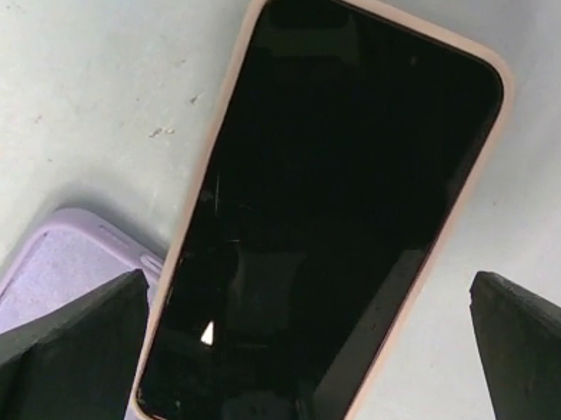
How far left or right should I steer the arm to line up with the lilac case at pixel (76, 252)? Roughly is fine. Tell me briefly.
Answer:
My estimate is 8 centimeters left.
Along the direction of approach, how far does the black phone at pixel (361, 112) lie ahead of the tips? Roughly is fine. Tell me briefly.
Answer:
The black phone at pixel (361, 112): 4 centimeters.
Test item: indicate whether the black phone at pixel (361, 112) is located left or right of the gripper. Tell me briefly.
Answer:
Right, judging by the image.
